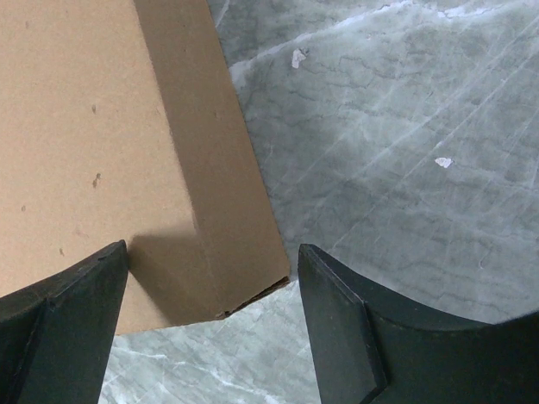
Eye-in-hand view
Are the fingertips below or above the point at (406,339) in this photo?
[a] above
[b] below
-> a
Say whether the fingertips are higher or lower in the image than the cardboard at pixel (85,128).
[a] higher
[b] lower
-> b
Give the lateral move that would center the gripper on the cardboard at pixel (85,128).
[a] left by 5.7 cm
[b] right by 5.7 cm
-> a
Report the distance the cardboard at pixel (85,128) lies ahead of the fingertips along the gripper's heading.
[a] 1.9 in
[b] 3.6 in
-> a
